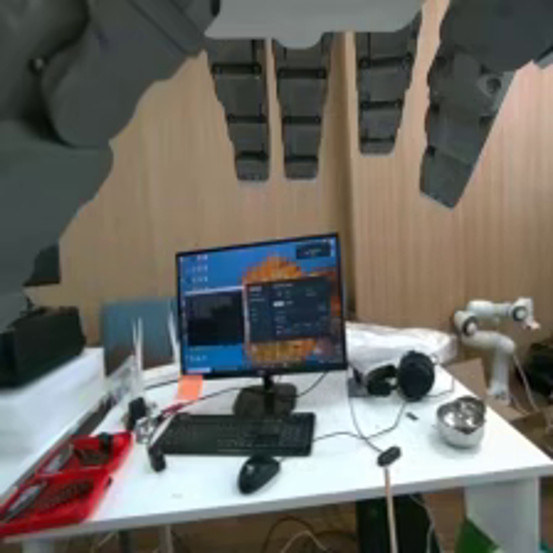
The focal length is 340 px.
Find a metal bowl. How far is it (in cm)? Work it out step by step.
Position in the image: (462, 423)
Endpoints: (438, 422), (485, 422)
Size in pixels = 485 - 438 = 47 px
True size ≈ 11.0 cm
Depth = focal length * true size / size in pixels = 340 * 11.0 / 47 = 79.6 cm
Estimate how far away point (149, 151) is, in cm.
280.7
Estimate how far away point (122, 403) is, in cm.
116.4
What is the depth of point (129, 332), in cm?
263.5
